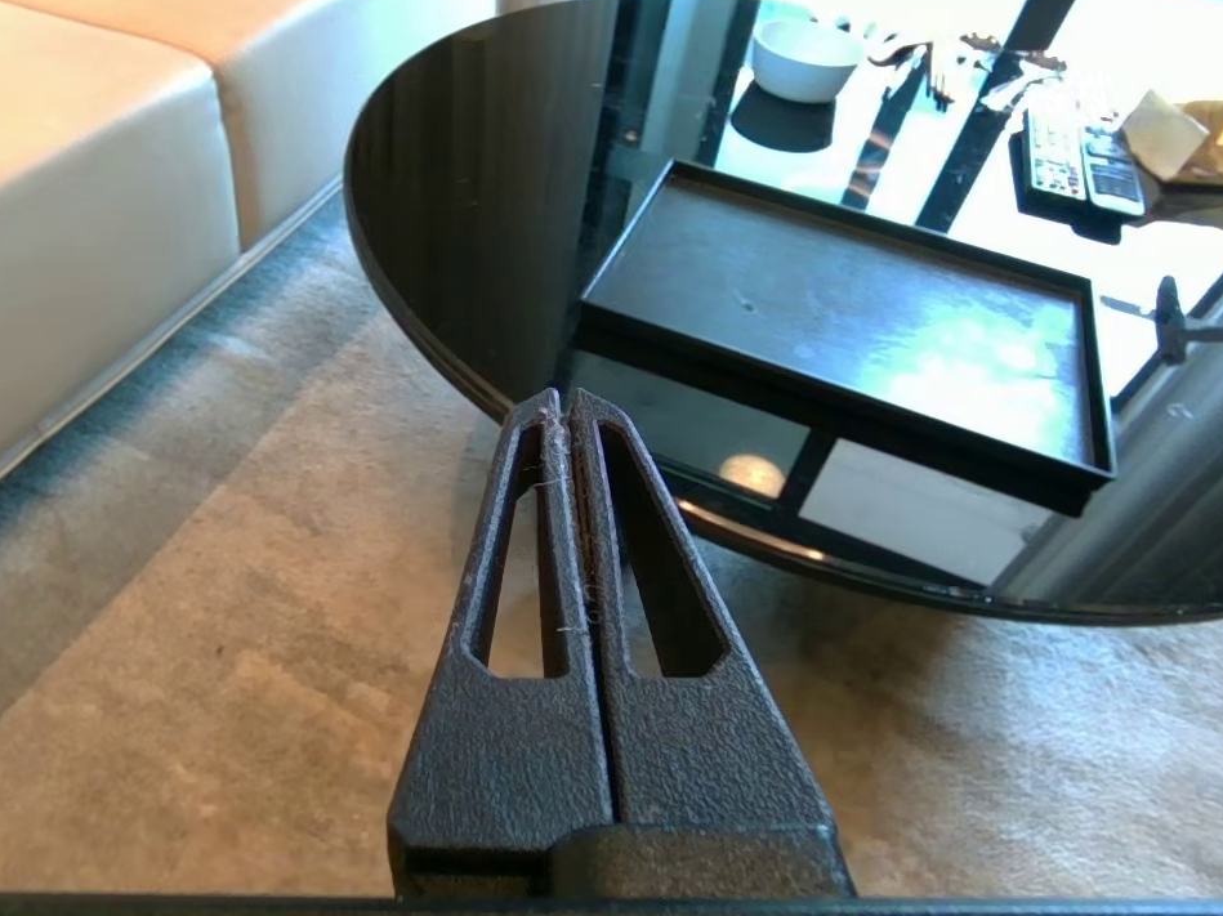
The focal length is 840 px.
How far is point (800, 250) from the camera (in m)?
0.678
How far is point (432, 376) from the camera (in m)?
1.205
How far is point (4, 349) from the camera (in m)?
0.794
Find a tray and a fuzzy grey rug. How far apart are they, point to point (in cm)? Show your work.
Tray: pixel (798, 305), depth: about 62.8 cm
Fuzzy grey rug: pixel (99, 711), depth: about 82.4 cm
Gap across the image: about 71.6 cm
Depth gap = 82.4 - 62.8 = 19.6 cm
Distance = sqrt(gap across the image^2 + depth gap^2) = sqrt(71.6^2 + 19.6^2) = 74.2 cm
